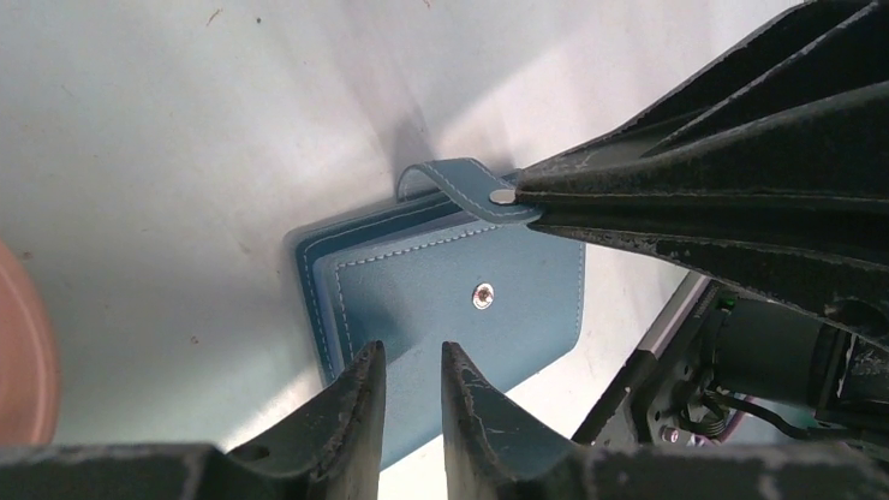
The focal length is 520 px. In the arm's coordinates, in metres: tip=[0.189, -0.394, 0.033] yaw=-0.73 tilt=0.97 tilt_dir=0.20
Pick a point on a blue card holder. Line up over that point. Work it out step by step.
Blue card holder: pixel (405, 267)
Where the gripper would land: (396, 347)
Gap right in the image ≈ 0.001 m
Gap up in the image ≈ 0.024 m
Image right, in the arm's axes = (cos(yaw), sin(yaw)) = (cos(-0.73), sin(-0.73)) = (0.745, -0.667)
Image up, in the arm's axes = (-sin(yaw), cos(yaw)) = (0.667, 0.745)
Move = gap right · image right + gap up · image up = 0.001 · (0.745, -0.667) + 0.024 · (0.667, 0.745) = (0.017, 0.017) m
New position = tip + move = (0.189, -0.394) + (0.017, 0.017) = (0.206, -0.377) m
Length of the move = √(0.017² + 0.017²) = 0.024 m
Lined up before moving (within 0.02 m)? 0.024 ≥ 0.02, so no
